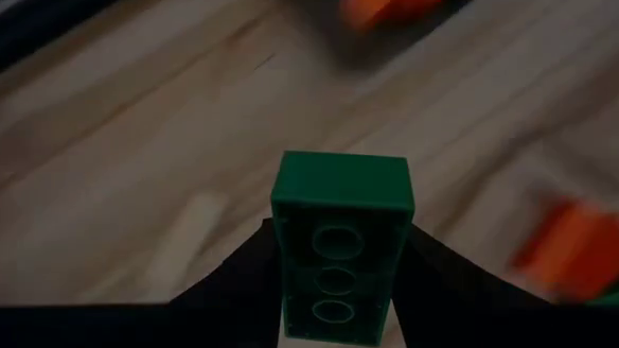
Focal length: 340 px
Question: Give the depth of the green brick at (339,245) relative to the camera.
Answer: 8.4 cm

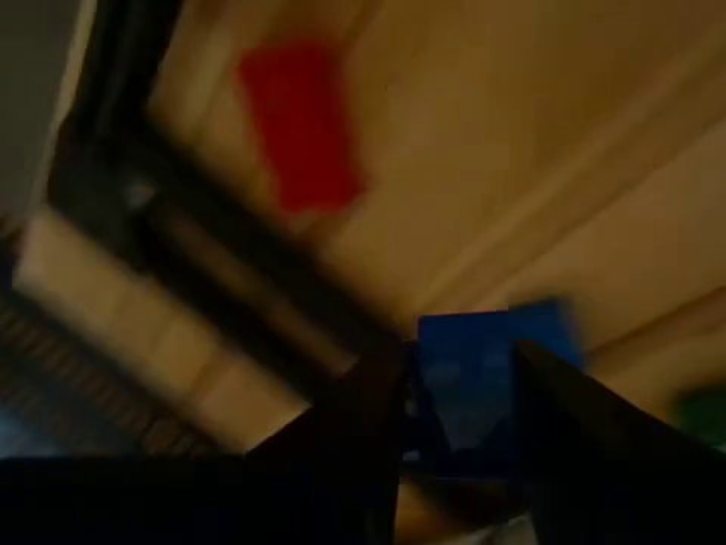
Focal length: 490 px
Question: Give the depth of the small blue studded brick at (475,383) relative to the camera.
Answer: 10.1 cm

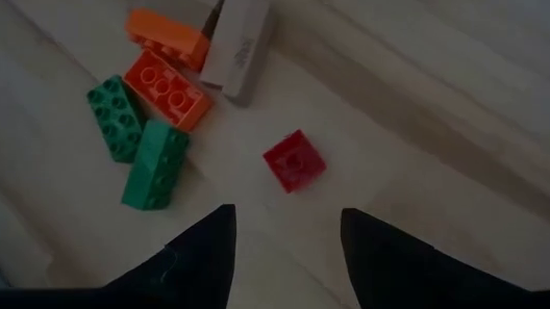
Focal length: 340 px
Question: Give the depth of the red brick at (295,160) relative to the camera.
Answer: 23.0 cm

